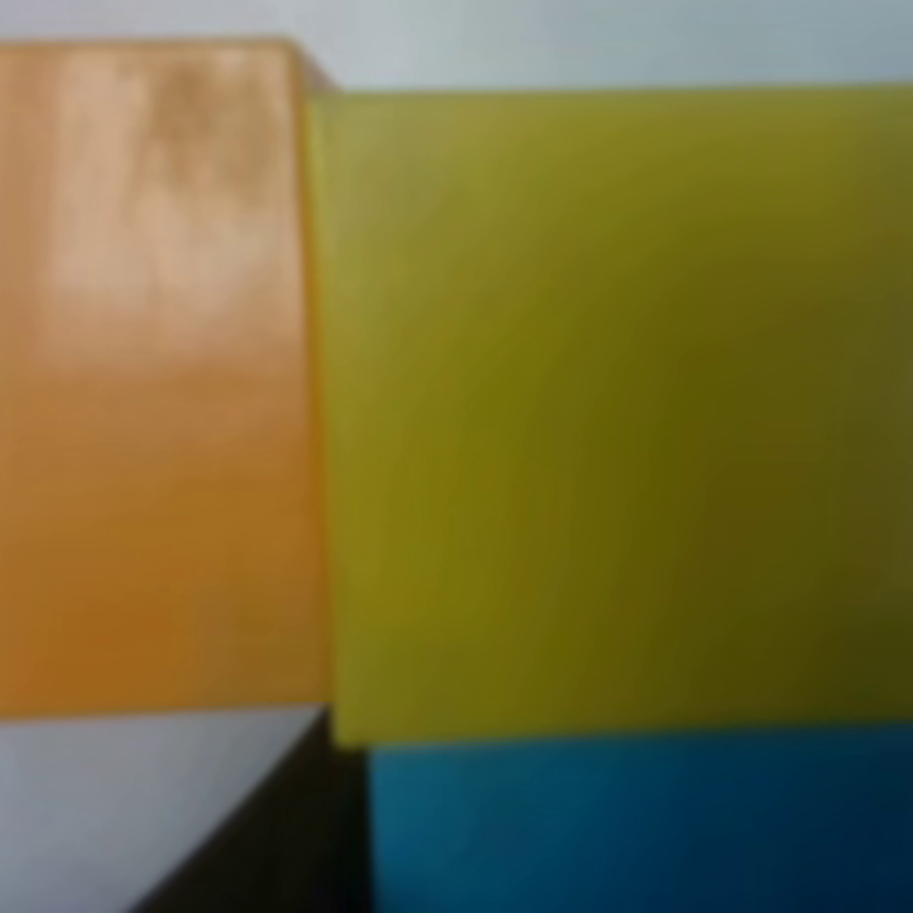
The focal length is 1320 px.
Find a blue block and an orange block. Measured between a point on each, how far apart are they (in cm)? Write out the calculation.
Blue block: pixel (683, 815), depth ~ 8.8 cm
Orange block: pixel (100, 375), depth ~ 8.6 cm
Gap in the image plane ~ 4.8 cm
Depth gap = 8.8 - 8.6 = 0.2 cm
Distance = sqrt(gap in the image plane**2 + depth gap**2) = sqrt(4.8**2 + 0.2**2) = 4.8 cm
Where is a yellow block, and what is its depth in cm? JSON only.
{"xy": [650, 410], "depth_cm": 8.4}
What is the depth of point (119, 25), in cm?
11.6
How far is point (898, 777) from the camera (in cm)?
8.9
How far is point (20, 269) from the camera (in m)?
0.085
